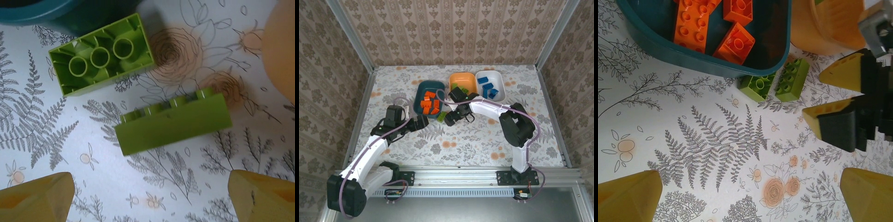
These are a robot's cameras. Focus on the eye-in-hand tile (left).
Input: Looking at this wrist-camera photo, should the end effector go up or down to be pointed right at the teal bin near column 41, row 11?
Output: Up
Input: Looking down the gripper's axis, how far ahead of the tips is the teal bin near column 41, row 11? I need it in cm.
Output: Around 0.9 centimetres
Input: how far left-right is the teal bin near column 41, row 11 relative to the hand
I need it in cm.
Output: Left by 4.2 centimetres
